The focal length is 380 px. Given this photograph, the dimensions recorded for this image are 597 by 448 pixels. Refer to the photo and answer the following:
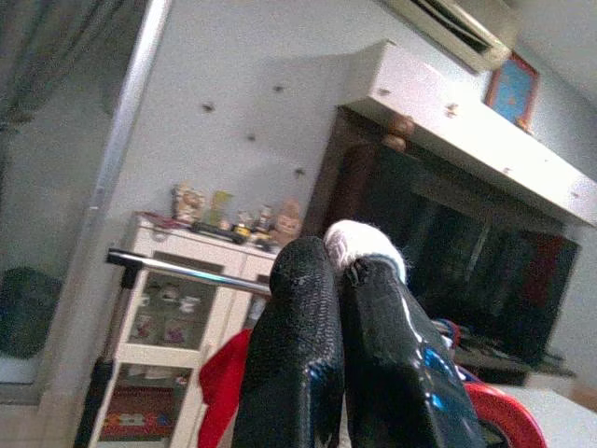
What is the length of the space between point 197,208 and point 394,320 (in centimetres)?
129.2

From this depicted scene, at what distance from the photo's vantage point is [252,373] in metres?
0.062

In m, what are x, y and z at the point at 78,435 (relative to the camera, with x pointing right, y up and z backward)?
(-0.379, -0.353, -0.630)

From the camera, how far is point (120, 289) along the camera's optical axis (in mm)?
636

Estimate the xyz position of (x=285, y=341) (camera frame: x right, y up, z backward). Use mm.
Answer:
(-3, -19, -61)

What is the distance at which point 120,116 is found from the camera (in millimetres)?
1158

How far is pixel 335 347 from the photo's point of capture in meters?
0.060

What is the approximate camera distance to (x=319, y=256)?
0.080m

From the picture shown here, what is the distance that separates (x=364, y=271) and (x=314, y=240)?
1.7 centimetres

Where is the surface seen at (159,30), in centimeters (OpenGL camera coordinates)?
(-44.5, 60.7, -115.7)

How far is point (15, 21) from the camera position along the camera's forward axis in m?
0.926

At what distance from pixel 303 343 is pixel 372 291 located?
0.058 feet

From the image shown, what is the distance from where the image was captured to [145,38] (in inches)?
45.11

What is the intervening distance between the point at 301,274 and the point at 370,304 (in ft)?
0.047

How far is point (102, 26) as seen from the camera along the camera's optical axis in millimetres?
1019

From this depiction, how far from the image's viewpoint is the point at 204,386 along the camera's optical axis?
2.634ft

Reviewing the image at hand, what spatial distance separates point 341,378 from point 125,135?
128.4 cm
